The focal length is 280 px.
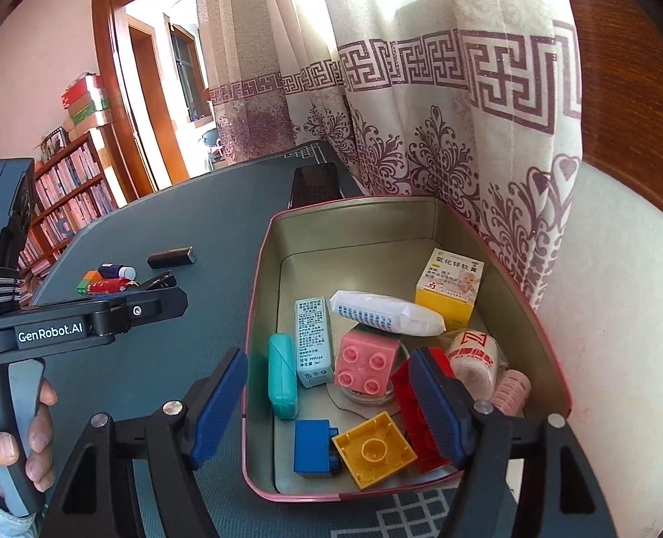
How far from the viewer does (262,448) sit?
0.129 meters

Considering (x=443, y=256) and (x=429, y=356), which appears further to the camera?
(x=443, y=256)

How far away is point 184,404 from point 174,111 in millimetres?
2988

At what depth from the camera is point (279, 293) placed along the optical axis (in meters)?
0.264

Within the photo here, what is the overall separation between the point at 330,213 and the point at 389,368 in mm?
179

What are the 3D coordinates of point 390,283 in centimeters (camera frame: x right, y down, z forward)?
(5.6, 1.4, 25.9)

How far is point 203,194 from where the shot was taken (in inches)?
20.62

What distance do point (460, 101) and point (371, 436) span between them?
23.1 cm

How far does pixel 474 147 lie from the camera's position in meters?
0.179

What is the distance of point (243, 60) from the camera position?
50.4 centimetres

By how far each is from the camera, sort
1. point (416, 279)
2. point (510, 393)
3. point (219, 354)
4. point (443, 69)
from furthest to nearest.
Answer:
point (416, 279), point (219, 354), point (443, 69), point (510, 393)

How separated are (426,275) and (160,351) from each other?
0.257m

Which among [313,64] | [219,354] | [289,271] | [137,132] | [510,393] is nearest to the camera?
[510,393]

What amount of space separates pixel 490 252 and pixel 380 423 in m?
0.154

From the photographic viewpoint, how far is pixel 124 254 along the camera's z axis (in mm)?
400

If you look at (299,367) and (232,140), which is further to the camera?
(232,140)

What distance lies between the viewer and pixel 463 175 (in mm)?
209

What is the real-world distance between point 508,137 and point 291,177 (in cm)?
43.6

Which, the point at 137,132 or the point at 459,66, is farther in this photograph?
the point at 137,132

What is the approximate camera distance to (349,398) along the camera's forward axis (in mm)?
169

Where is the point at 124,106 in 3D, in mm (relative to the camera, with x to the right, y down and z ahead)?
(-1153, -937, 1030)

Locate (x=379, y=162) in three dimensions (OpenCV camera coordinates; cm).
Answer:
(4.9, -10.9, 26.6)

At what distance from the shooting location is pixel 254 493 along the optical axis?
0.130m
